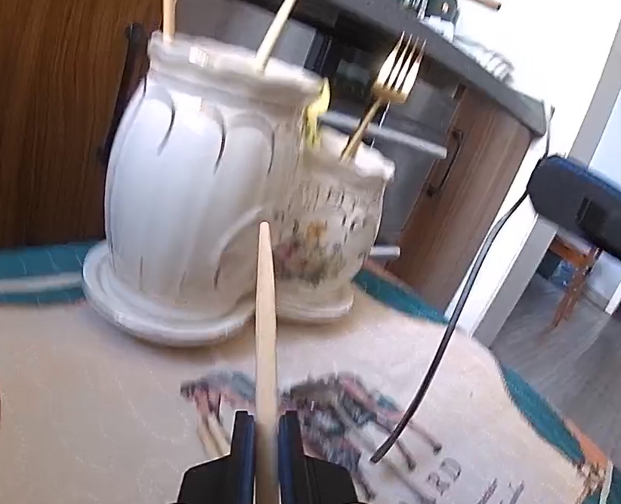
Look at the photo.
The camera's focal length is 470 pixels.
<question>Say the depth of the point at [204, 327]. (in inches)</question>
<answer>The depth is 9.1 in.</answer>
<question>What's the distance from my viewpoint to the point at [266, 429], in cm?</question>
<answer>11.6 cm, roughly.</answer>
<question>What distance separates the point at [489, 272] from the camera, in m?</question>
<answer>Somewhere near 1.255 m.</answer>
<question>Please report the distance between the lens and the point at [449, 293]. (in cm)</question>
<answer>It's roughly 131.1 cm from the lens.</answer>
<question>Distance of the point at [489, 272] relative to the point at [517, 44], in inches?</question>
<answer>About 26.0 in.</answer>
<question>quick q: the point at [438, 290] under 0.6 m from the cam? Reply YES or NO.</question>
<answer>NO.</answer>
